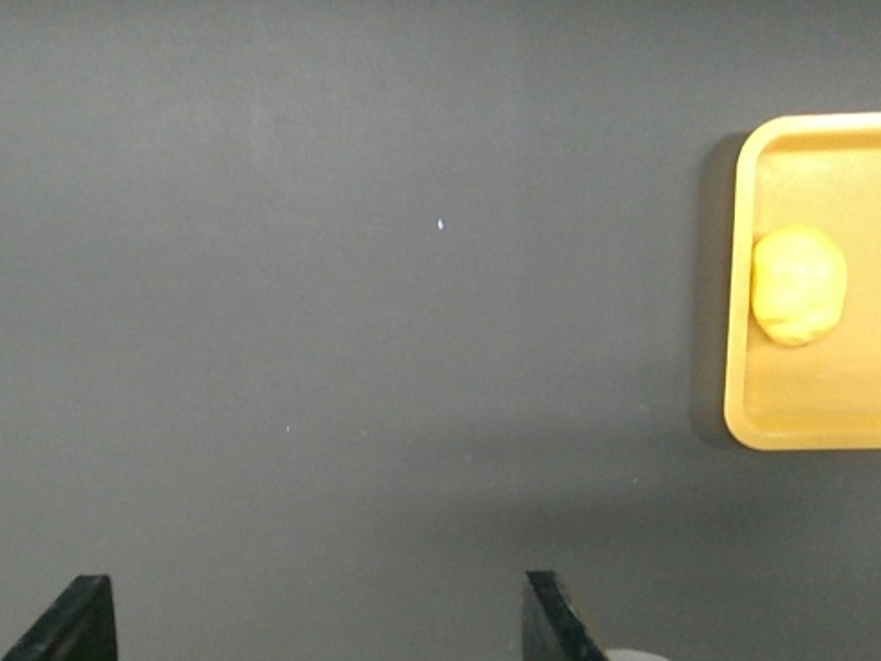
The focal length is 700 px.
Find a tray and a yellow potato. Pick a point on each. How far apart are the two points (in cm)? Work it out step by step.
Tray: at (854, 176), depth: about 55.6 cm
Yellow potato: at (798, 266), depth: about 52.5 cm
Offset across the image: about 10.0 cm
Depth offset = 55.6 - 52.5 = 3.1 cm
Total distance = sqrt(offset across the image^2 + depth offset^2) = sqrt(10.0^2 + 3.1^2) = 10.5 cm
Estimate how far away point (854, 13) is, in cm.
53.9
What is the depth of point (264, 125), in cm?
57.8
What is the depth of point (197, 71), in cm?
57.4
